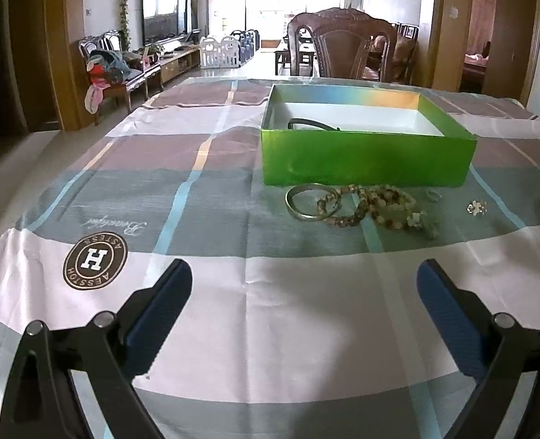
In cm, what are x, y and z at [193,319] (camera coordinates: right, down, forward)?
(-6.2, 8.1, 21.2)

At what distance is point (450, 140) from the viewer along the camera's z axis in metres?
0.282

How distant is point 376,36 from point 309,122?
2.752ft

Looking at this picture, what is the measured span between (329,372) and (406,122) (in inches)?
17.97

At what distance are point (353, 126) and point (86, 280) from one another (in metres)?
0.465

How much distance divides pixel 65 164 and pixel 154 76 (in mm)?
1874

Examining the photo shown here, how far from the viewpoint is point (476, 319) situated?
0.208 ft

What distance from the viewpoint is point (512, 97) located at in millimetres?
2007

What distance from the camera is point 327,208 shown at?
30.7 centimetres

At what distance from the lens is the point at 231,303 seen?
22.4cm

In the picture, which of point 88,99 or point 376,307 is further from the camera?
point 88,99

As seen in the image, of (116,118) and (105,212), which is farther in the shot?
(116,118)

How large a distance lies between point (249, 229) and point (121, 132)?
38.9 centimetres

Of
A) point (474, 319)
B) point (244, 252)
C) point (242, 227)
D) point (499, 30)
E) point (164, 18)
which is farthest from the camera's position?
point (164, 18)

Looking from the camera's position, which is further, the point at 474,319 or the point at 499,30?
the point at 499,30

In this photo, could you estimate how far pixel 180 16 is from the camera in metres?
4.097

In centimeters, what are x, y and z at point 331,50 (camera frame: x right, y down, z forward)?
(23.5, -66.9, 96.5)

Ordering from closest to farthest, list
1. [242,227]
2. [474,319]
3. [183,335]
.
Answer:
[474,319], [183,335], [242,227]

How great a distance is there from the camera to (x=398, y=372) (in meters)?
0.168

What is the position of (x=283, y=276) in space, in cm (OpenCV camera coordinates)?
(1.1, 4.9, 24.3)

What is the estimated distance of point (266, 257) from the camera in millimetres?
260

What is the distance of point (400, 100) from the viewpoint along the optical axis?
1.455 feet

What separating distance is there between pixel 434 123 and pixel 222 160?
0.346 meters
